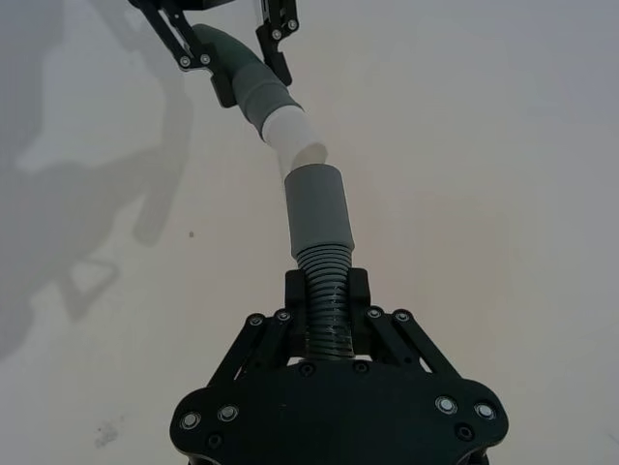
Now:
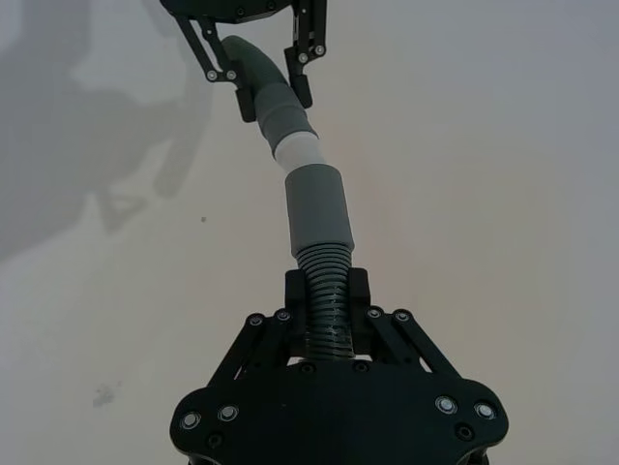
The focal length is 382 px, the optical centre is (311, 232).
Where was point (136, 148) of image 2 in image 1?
[118, 169]
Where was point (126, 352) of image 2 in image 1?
[126, 383]
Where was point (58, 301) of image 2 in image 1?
[48, 335]
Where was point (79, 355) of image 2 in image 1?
[76, 391]
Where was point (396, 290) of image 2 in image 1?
[399, 286]
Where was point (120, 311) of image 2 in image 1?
[116, 340]
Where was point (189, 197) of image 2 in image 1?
[176, 215]
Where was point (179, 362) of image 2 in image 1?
[184, 390]
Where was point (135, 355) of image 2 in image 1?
[137, 385]
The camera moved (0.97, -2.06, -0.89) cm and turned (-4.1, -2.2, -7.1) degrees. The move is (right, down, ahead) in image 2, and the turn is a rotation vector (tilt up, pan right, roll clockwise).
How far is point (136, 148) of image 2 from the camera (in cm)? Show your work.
Same point in image 1: (118, 169)
Lens distortion: small
Corrected for the turn = (118, 169) rotated by (4.1, 2.2, 7.1) degrees = (144, 119)
Shift in y = 119 - 148 = -29 px
Pixels from centre = 119 - 232 = -113 px
Depth = (focal length · move down - pixels from centre · move ahead) / shift = (382 · (-2.06) - (-113) · (-0.89)) / (-29) = (-786.92 - 100.57) / (-29) = -887.49 / (-29) = 30.6 cm
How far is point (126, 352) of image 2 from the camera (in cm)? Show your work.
Same point in image 1: (126, 383)
Lens distortion: small
Corrected for the turn = (126, 383) rotated by (4.1, 2.2, 7.1) degrees = (133, 328)
Shift in y = 328 - 352 = -24 px
Pixels from centre = 328 - 232 = 96 px
Depth = (focal length · move down - pixels from centre · move ahead) / shift = (382 · (-2.06) - 96 · (-0.89)) / (-24) = (-786.92 - (-85.44)) / (-24) = -701.48 / (-24) = 29.2 cm
